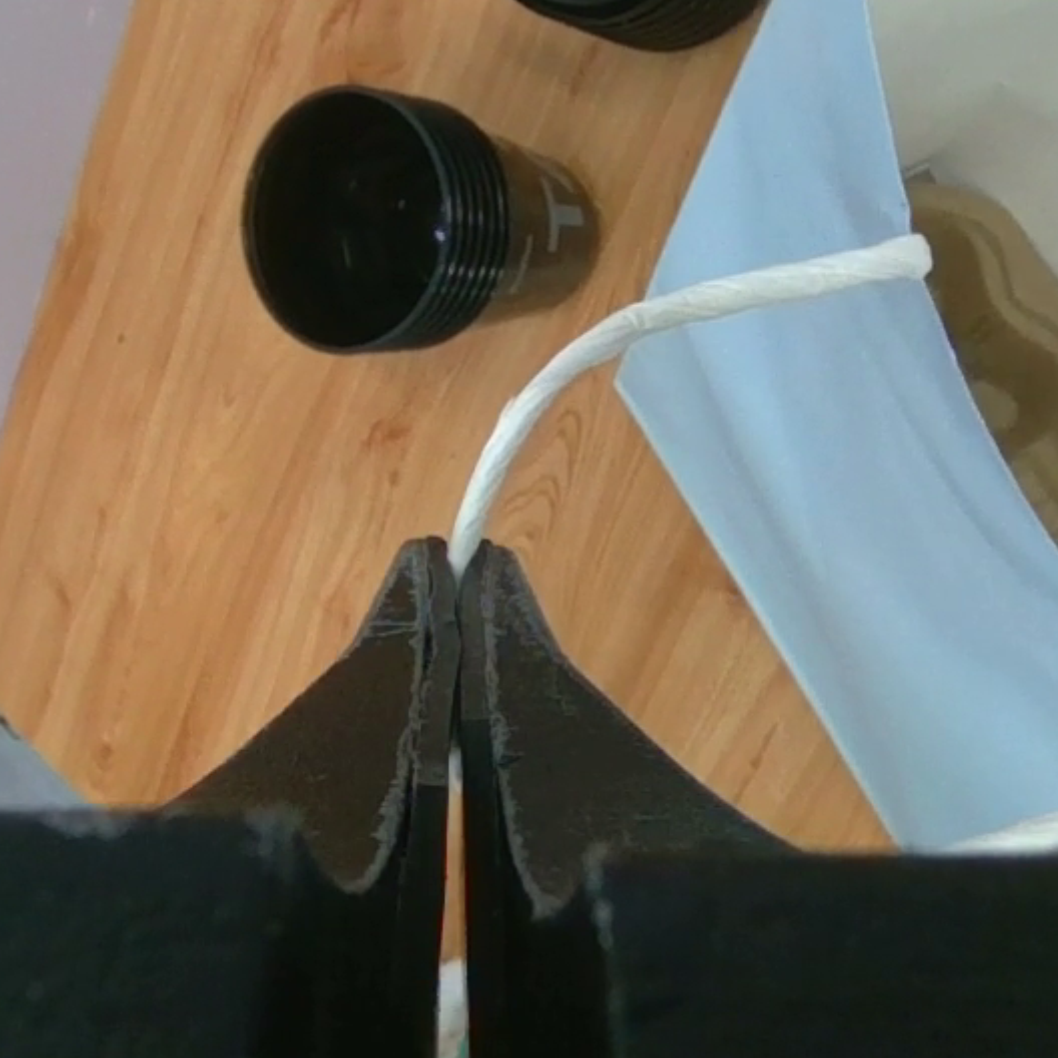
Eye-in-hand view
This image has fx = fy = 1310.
The real-world width of the black cup at (x=363, y=255) is close to 7.9 cm.
The object referred to as the black cup at (x=363, y=255) is roughly 13.7 cm long.
